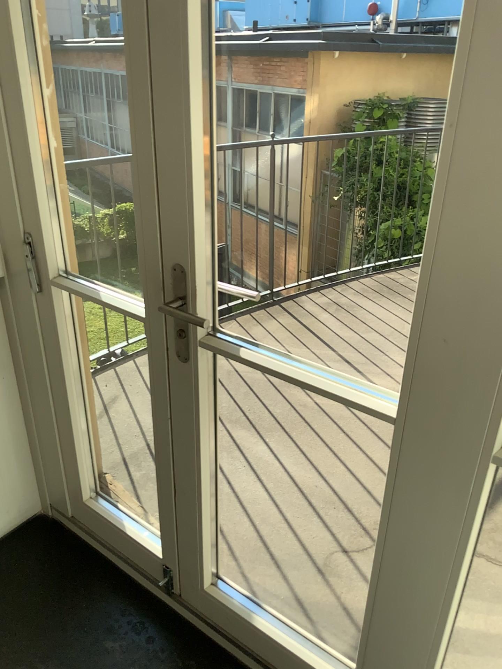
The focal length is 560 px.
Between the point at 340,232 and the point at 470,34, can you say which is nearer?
the point at 470,34

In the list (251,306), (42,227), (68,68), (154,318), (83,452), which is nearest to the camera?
(154,318)

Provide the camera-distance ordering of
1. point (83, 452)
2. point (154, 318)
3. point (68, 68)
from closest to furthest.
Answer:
point (154, 318), point (68, 68), point (83, 452)

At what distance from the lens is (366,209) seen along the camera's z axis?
3.55 meters

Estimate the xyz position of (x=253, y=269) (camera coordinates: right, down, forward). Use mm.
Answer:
(8, -316, 2770)

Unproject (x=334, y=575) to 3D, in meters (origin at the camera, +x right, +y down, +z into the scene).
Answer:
(0.26, 0.77, 1.77)

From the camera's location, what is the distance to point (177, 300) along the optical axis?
1.19 meters

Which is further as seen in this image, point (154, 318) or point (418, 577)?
point (154, 318)

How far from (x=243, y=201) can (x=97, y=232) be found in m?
0.86

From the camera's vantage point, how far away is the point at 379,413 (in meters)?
0.98

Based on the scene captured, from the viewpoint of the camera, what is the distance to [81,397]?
1.73 meters

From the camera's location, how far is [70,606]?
168 cm

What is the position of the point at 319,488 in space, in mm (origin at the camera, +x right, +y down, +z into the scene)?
(256, 597, 2123)

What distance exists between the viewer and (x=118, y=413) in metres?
2.21

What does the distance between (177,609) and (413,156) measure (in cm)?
321

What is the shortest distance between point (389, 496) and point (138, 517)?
1.24 metres

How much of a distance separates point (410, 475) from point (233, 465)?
132 centimetres

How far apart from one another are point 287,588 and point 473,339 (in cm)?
123

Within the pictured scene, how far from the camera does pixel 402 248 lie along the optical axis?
398cm

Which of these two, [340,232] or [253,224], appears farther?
[340,232]

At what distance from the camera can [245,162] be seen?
246 centimetres

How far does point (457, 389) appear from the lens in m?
0.86

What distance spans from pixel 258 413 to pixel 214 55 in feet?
4.94
